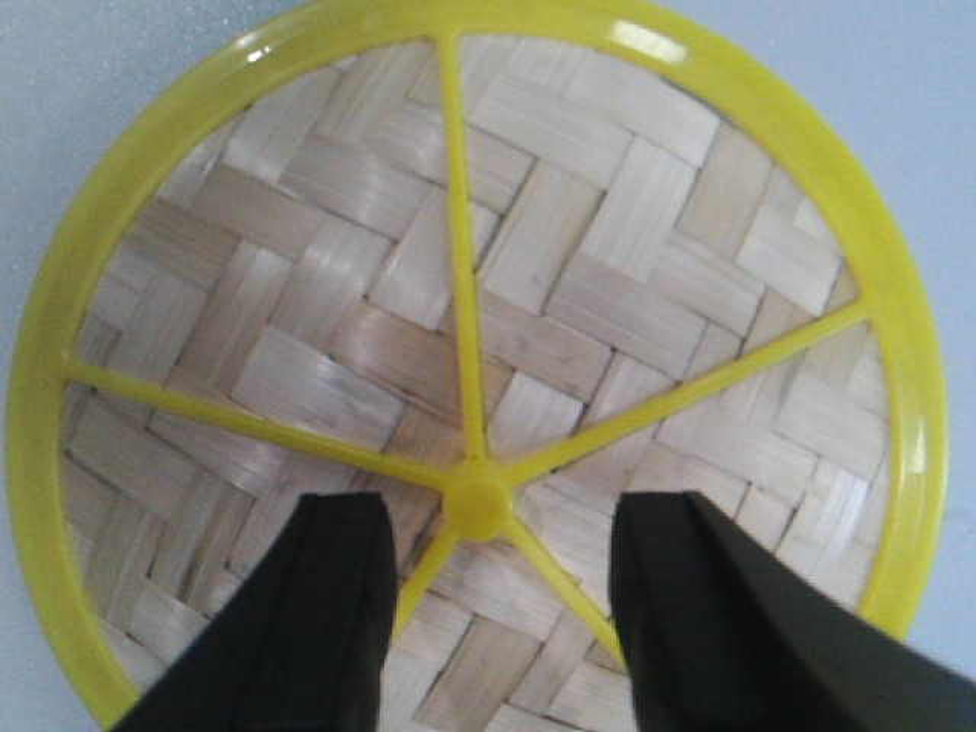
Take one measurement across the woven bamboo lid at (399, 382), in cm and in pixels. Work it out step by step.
Real span: about 18.4 cm
Endpoints: (69, 382), (885, 382)
Span in pixels = 885 - 69 = 816 px
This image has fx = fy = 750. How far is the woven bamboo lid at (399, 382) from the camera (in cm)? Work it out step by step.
Depth = focal length * real span / span in pixels = 750 * 18.4 / 816 = 16.9 cm
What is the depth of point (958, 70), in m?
0.19
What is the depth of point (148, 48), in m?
0.19
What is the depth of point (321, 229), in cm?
16.1
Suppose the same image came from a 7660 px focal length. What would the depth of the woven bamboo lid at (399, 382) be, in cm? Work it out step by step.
Depth = focal length * real span / span in pixels = 7660 * 18.4 / 816 = 172.7 cm
